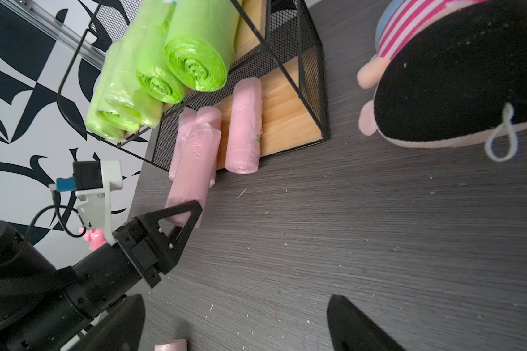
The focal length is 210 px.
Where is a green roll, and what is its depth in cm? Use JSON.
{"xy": [203, 25], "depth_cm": 14.9}
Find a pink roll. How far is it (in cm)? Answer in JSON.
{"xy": [242, 155], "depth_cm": 29.9}
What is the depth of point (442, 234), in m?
0.18
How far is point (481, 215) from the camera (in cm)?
17.1
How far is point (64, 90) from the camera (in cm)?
58.0
